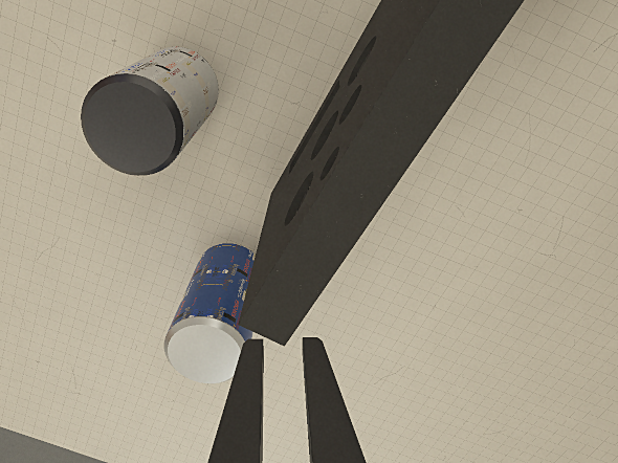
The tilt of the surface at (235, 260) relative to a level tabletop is 90 deg.
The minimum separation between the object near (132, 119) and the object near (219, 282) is 12 cm.
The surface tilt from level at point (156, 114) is 0 deg.
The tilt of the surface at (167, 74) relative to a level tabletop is 90 deg.
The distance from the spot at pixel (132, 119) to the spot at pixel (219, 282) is 16 cm.
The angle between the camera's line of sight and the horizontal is 62 deg.
